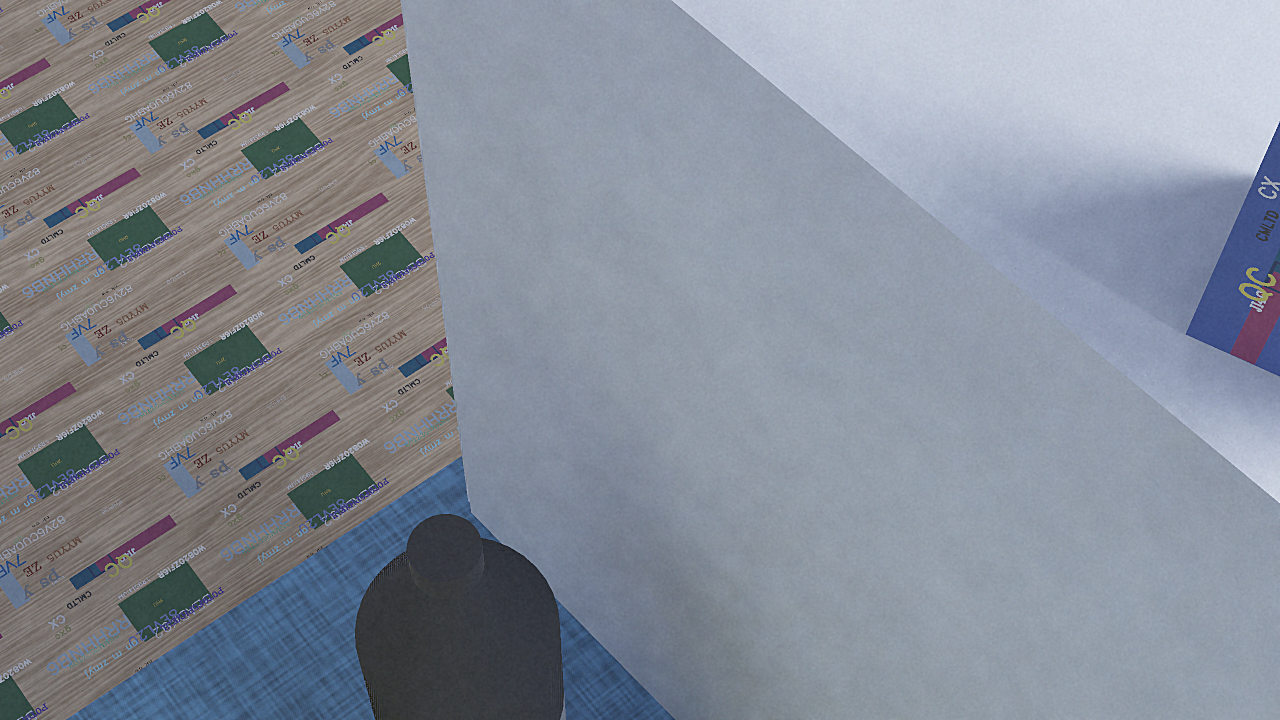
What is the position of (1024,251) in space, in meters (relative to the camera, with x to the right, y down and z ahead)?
(0.110, -0.031, 0.594)

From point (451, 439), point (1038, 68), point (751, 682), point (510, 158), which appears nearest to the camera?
point (1038, 68)

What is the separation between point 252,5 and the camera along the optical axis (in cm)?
233.7

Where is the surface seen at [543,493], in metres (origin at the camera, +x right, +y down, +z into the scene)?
(-0.049, 0.068, 1.053)

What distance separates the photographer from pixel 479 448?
3.580 ft

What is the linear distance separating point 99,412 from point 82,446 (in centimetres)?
4.0

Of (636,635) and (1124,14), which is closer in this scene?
(1124,14)

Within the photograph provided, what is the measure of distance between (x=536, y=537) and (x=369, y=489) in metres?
0.94

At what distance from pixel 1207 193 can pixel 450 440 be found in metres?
1.49

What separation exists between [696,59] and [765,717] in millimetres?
437

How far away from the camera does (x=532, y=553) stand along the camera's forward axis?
3.722ft

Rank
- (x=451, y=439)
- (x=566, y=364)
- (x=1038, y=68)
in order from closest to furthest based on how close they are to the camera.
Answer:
(x=1038, y=68) < (x=566, y=364) < (x=451, y=439)

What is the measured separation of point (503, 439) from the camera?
3.443ft

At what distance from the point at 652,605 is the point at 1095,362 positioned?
47.7 centimetres

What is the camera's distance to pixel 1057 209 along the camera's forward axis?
0.60 metres

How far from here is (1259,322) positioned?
0.56 meters

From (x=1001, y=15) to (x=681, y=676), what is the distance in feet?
1.66

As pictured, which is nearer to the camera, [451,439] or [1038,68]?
[1038,68]

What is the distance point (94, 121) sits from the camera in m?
2.25

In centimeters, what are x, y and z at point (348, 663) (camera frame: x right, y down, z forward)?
(-15.9, 16.5, 113.2)

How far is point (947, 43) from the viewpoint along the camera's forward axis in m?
0.63

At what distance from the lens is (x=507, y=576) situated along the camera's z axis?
0.86 metres

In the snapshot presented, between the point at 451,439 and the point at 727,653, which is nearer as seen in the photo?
the point at 727,653
